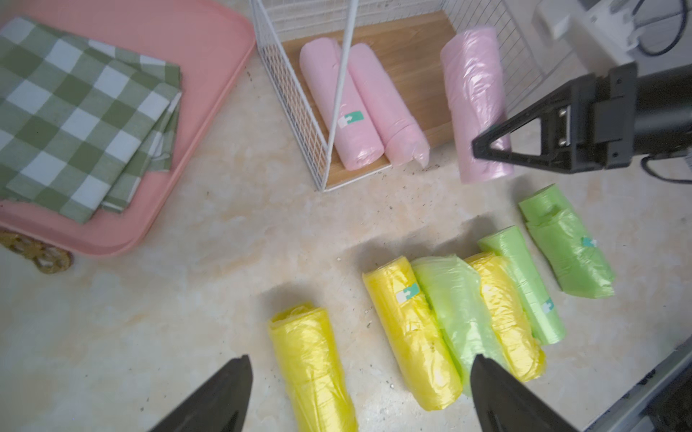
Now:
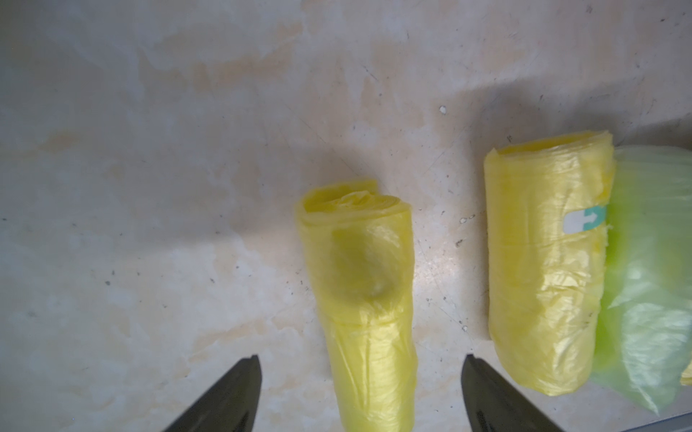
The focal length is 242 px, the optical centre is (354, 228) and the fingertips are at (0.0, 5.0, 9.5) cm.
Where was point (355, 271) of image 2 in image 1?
[300, 348]
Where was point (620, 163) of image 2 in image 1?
[416, 266]
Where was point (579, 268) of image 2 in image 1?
[413, 318]
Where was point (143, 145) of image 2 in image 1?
[183, 310]
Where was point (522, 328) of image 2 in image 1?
[408, 365]
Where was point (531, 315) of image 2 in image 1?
[407, 354]
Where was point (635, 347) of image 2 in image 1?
[465, 356]
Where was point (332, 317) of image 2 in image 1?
[292, 381]
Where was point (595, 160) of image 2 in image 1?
[397, 268]
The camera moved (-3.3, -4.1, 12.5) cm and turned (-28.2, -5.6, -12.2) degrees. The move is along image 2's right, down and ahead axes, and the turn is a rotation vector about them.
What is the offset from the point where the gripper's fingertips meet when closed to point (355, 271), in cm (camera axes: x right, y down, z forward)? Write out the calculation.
Same point in image 1: (300, 348)
Lens distortion: small, but non-square pixels can throw off triangulation
Depth: about 10.5 cm
Right of the camera: about 0.1 cm
Down from the camera: about 1.7 cm
Offset = (right, down, depth) - fingertips = (0.1, 1.7, 10.5) - (0.0, 5.0, 9.5) = (0.1, -3.3, 1.0) cm
Between the fingers? no
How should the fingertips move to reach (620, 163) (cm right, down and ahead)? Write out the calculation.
Same point in image 1: (416, 266)
Lens distortion: small
Without the rotation = (416, 266) rotated by (28.2, 5.6, 12.2) degrees = (448, 160)
Parallax in x = 448 - 620 = -172 px
Pixels from centre = 448 - 354 = 94 px
Depth = (focal length * move right - pixels from centre * move ahead) / parallax = (242 * (-3.3) - 94 * 12.5) / (-172) = (-798.6 - 1175) / (-172) = -1973.6 / (-172) = 11.5 cm
Right of the camera = (x - centre x) * depth / focal length = (620 - 354) * 11.5 / 242 = 12.6 cm
Down from the camera = (y - centre y) * depth / focal length = (163 - 228) * 11.5 / 242 = -3.1 cm
Offset = (right, down, depth) - fingertips = (12.6, -3.1, 11.5) - (0.0, 5.0, 9.5) = (12.6, -8.1, 2.0) cm
Between the fingers? no
